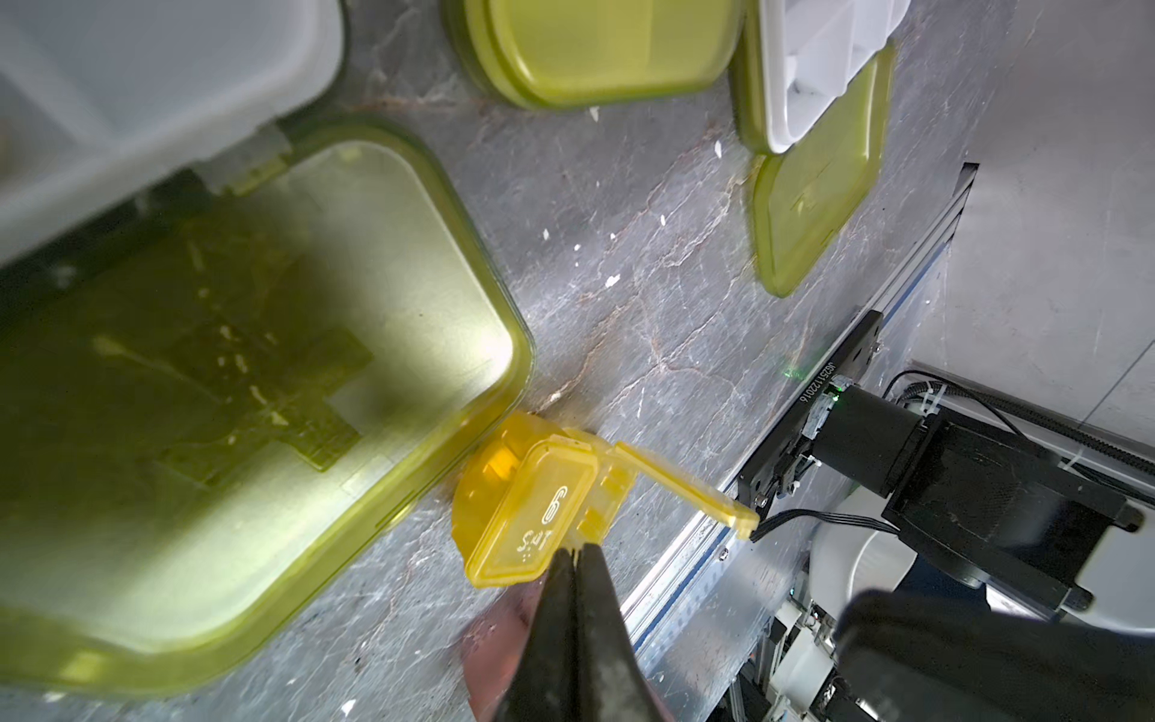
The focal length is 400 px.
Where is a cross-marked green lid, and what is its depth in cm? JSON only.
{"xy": [812, 186], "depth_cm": 19.1}
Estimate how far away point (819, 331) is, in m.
0.282
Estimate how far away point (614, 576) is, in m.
0.213
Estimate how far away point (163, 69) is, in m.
0.051
